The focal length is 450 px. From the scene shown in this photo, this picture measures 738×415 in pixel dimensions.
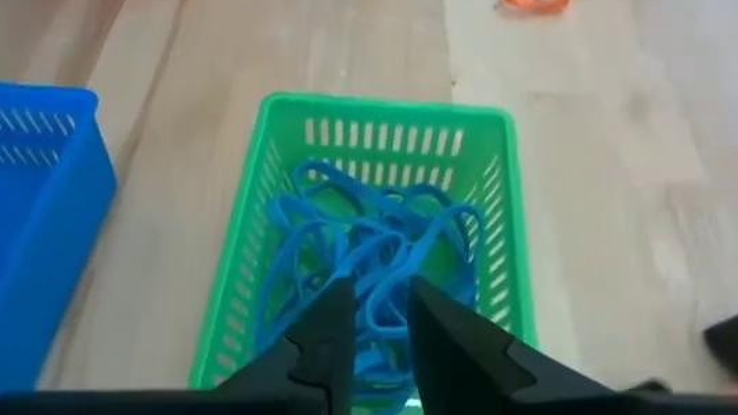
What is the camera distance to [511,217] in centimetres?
17.9

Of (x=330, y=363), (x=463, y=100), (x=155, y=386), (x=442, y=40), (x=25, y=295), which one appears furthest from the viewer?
(x=442, y=40)

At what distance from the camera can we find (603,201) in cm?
25.1

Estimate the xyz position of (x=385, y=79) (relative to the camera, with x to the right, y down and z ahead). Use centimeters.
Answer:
(1.0, -8.2, 29.1)

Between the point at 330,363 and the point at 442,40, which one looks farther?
the point at 442,40

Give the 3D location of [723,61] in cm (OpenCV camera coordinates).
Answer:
(23.4, -9.6, 31.2)

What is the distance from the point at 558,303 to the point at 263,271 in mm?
140

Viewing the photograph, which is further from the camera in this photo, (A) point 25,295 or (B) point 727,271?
(B) point 727,271

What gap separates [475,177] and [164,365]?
169mm

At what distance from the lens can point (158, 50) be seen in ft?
0.976

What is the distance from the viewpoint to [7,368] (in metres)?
0.163

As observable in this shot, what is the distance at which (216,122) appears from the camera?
0.268m

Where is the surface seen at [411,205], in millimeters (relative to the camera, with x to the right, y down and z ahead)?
(20, -1, 221)

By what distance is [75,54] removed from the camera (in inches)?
11.53

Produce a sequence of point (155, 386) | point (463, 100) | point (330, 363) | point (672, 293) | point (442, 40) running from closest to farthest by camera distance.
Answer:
point (330, 363) → point (155, 386) → point (672, 293) → point (463, 100) → point (442, 40)

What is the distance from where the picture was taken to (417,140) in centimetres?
21.7

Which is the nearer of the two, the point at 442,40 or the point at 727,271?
the point at 727,271

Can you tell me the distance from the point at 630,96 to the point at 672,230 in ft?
0.314

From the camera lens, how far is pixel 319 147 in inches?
8.76

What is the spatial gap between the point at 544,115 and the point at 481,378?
24.6cm

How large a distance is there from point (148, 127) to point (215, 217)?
7.9 cm

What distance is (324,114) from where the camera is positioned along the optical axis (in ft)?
0.681

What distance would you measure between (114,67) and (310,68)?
130 millimetres
